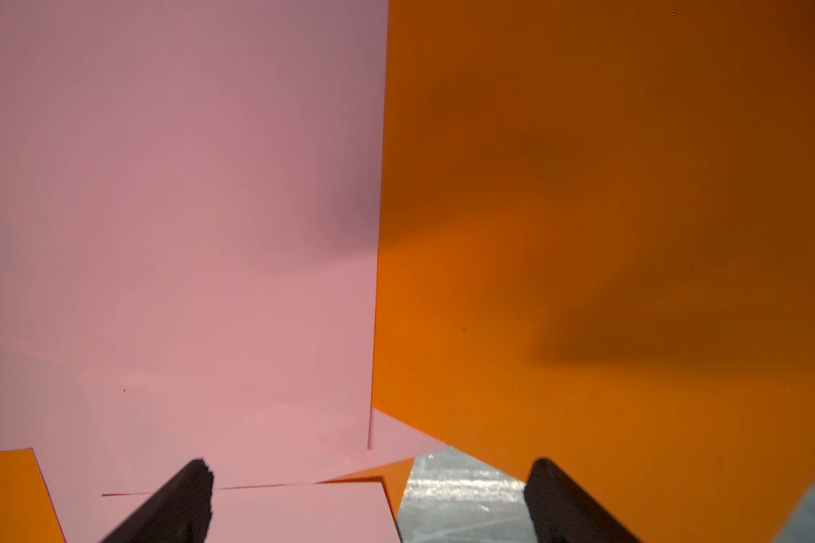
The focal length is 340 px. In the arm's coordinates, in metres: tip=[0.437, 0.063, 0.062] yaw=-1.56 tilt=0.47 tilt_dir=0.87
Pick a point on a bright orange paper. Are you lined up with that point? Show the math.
Bright orange paper: at (623, 286)
Spot straight below the gripper: (416, 393)
Error right in the image ≈ 0.068 m
Error up in the image ≈ 0.046 m
Image right, in the arm's axes = (cos(yaw), sin(yaw)) = (cos(-1.56), sin(-1.56)) = (0.011, -1.000)
Image up, in the arm's axes = (-sin(yaw), cos(yaw)) = (1.000, 0.011)
Move = error right × image right + error up × image up = 0.068 × (0.011, -1.000) + 0.046 × (1.000, 0.011) = (0.047, -0.067) m
New position = tip + move = (0.437, 0.063) + (0.047, -0.067) = (0.484, -0.004) m
Length of the move = √(0.047² + (-0.067)²) = 0.082 m
Lined up (within 0.02 m)? 0.082 ≥ 0.02, so no
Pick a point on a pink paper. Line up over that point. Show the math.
Pink paper: at (293, 539)
Spot straight below the gripper: (416, 393)
Error right in the image ≈ -0.064 m
Error up in the image ≈ -0.089 m
Image right, in the arm's axes = (cos(yaw), sin(yaw)) = (cos(-1.56), sin(-1.56)) = (0.011, -1.000)
Image up, in the arm's axes = (-sin(yaw), cos(yaw)) = (1.000, 0.011)
Move = error right × image right + error up × image up = -0.064 × (0.011, -1.000) + (-0.089) × (1.000, 0.011) = (-0.090, 0.063) m
New position = tip + move = (0.437, 0.063) + (-0.090, 0.063) = (0.347, 0.126) m
Length of the move = √((-0.090)² + 0.063²) = 0.110 m
Lined up to begin with (within 0.02 m)? 0.110 ≥ 0.02, so no
